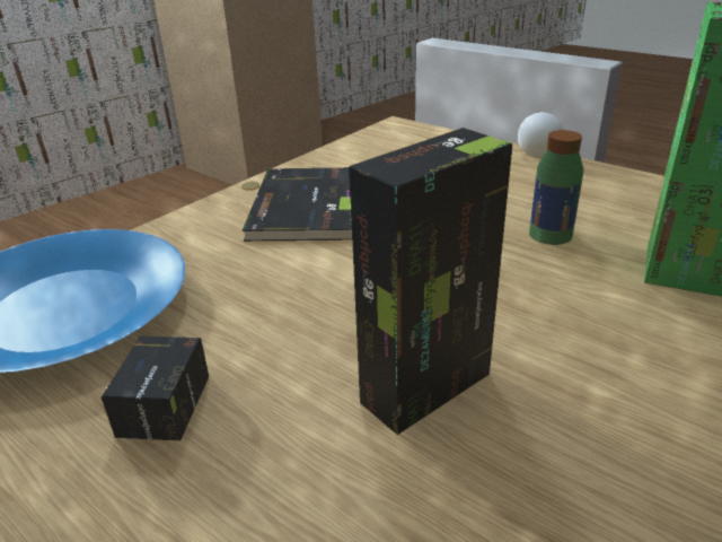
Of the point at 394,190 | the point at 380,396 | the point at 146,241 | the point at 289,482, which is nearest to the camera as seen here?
the point at 394,190

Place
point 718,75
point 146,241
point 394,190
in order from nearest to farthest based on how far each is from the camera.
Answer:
point 394,190, point 718,75, point 146,241

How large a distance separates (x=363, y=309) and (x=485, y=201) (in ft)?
0.321

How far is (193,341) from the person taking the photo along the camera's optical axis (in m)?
0.433

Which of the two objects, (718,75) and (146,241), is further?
(146,241)

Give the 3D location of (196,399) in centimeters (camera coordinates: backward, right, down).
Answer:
(-43.2, -11.5, 9.0)

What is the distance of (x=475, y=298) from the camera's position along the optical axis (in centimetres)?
39.6

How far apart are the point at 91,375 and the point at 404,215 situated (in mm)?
288

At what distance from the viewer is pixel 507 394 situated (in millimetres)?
431

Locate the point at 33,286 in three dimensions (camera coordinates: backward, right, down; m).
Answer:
(-0.566, -0.302, 0.014)

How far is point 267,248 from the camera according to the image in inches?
24.36

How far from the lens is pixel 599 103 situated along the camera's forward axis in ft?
5.867

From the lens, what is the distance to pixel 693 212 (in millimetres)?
497

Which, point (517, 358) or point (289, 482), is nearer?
point (289, 482)

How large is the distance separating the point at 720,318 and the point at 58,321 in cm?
54.6

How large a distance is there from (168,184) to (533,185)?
2385 mm

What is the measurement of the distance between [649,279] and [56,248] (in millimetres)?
554

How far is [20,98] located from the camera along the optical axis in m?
2.445

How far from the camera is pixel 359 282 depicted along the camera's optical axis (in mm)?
370

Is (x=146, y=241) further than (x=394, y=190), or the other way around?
(x=146, y=241)

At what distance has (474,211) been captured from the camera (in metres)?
0.358

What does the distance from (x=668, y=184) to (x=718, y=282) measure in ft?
0.321

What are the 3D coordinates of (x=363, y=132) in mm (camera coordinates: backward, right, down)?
(-904, 4, -203)
